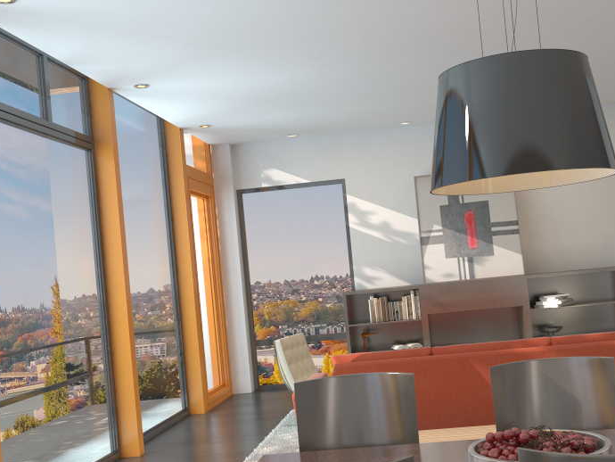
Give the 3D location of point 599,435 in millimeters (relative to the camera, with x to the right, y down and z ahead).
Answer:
(900, 631, 2369)

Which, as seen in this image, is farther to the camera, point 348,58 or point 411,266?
point 411,266

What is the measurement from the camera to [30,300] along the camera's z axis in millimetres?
5618

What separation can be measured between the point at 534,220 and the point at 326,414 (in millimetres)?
7077

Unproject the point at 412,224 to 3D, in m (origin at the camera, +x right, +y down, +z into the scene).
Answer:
(1.31, -0.08, 9.85)

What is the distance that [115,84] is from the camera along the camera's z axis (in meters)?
6.83

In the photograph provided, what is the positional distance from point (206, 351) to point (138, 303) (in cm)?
191

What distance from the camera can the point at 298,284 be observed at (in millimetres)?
10109

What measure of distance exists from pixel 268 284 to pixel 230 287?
0.50 m

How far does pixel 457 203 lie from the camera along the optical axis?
31.4 feet

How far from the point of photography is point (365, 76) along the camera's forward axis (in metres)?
7.22

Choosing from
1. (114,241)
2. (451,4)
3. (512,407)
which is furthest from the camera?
(114,241)

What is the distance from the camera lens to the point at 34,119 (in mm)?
5899

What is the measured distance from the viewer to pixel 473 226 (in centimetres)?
948

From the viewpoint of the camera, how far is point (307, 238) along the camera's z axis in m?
10.1

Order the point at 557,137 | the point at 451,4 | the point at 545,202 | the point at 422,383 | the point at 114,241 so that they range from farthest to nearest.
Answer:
the point at 545,202 > the point at 114,241 > the point at 451,4 > the point at 422,383 > the point at 557,137

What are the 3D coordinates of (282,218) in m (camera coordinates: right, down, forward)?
(-0.32, -0.15, 10.18)

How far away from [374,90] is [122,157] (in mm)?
2511

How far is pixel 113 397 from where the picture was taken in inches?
265

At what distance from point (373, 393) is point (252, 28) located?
10.8 feet

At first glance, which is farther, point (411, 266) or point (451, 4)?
point (411, 266)

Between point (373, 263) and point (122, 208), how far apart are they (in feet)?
12.7

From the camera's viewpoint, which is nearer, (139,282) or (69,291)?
(69,291)
